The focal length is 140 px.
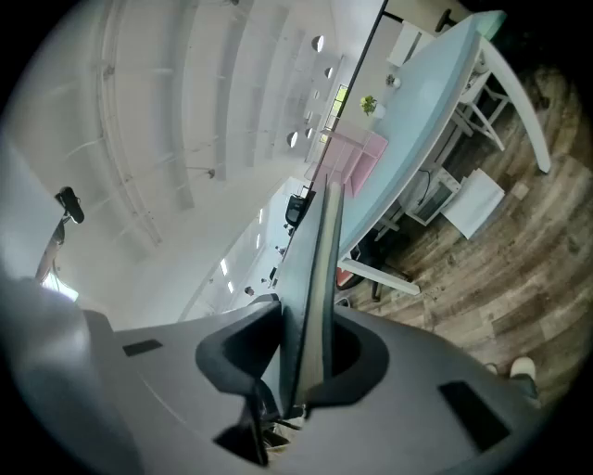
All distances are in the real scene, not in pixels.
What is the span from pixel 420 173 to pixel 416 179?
5.3cm

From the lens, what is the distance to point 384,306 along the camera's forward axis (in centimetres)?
100.9

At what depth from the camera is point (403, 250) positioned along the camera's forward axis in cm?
104.1

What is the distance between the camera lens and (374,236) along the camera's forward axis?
984 mm

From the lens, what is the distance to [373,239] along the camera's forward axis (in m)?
0.969

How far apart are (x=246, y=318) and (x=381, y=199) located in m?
0.491

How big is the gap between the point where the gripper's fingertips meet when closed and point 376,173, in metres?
0.586

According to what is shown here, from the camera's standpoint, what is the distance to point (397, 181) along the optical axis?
363 mm

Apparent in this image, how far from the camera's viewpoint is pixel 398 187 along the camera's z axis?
0.380 metres

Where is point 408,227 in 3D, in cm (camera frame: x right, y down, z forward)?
(99.4, -6.6, 107.2)

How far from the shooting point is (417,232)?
95.4 centimetres

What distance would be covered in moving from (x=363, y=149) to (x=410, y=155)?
9.28 inches

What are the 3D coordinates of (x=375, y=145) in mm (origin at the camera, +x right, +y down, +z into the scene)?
(319, -367, 473)

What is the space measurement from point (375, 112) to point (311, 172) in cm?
50.6

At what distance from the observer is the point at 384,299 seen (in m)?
1.038

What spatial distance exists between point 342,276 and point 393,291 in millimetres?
461

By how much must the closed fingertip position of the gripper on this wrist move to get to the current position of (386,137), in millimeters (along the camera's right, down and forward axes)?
(393, -474, 369)

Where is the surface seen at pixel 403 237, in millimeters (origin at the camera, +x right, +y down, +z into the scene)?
(938, 17, 1073)

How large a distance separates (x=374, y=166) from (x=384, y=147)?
0.092 metres

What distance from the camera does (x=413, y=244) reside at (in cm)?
95.4
